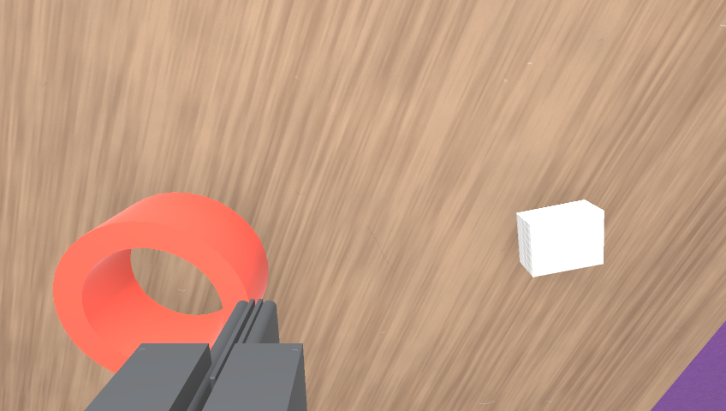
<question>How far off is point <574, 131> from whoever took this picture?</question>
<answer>0.230 metres</answer>
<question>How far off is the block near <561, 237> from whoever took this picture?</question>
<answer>0.229 metres</answer>
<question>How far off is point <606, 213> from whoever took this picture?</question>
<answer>0.249 metres</answer>
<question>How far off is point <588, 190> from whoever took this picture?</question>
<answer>0.244 metres</answer>
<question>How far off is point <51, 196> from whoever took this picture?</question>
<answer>0.236 metres</answer>
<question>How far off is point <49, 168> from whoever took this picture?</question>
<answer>0.230 metres</answer>
